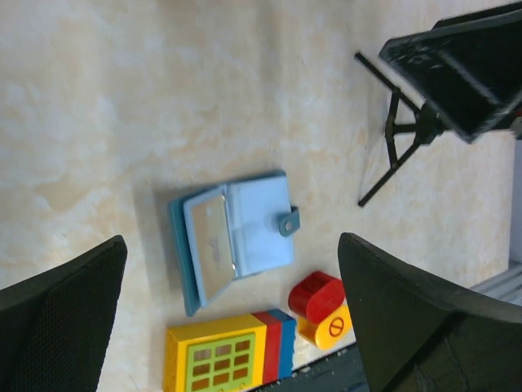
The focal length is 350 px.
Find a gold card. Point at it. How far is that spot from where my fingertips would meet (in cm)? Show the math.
Where the fingertips would meet: pixel (234, 242), depth ≈ 14.9 cm
Gold card: pixel (210, 224), depth ≈ 31.9 cm
Forward = object depth - fingertip depth = 31.9 - 14.9 = 17.0 cm
Right of the fingertips ≈ -2.2 cm
Down from the fingertips ≈ 0.6 cm
Total distance = sqrt(forward^2 + right^2 + down^2) = sqrt(17.0^2 + (-2.2)^2 + 0.6^2) = 17.2 cm
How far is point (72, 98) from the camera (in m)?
0.278
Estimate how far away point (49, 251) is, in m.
0.280
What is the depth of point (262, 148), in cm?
37.3
